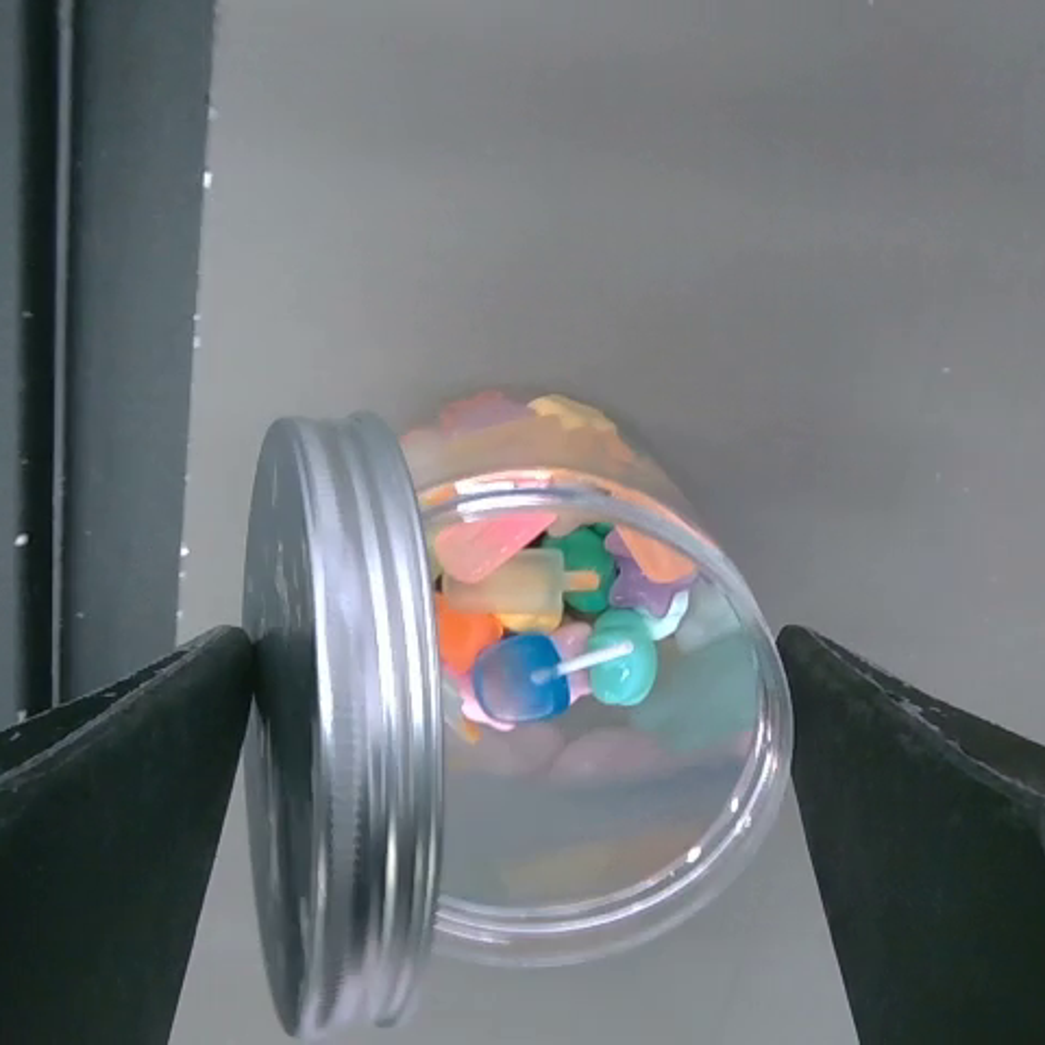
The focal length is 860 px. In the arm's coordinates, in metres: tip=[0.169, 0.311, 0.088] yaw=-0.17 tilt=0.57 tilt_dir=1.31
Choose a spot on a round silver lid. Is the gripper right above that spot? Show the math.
Round silver lid: at (345, 756)
Where the gripper would land: (506, 573)
Offset right in the picture ≈ -0.022 m
Offset up in the picture ≈ 0.008 m, ignoring height (the point only appears below the landing spot because of the viewpoint)
Picture right, in the arm's axes = (cos(yaw), sin(yaw)) = (cos(-0.17), sin(-0.17)) = (0.986, -0.169)
Picture up, in the arm's axes = (-sin(yaw), cos(yaw)) = (0.169, 0.986)
Move = offset right · picture right + offset up · picture up = -0.022 · (0.986, -0.169) + 0.008 · (0.169, 0.986) = (-0.020, 0.012) m
New position = tip + move = (0.169, 0.311) + (-0.020, 0.012) = (0.149, 0.323) m
Distance to move = √((-0.020)² + 0.012²) = 0.023 m
Lined up (within 0.02 m)? 0.023 ≥ 0.02, so no
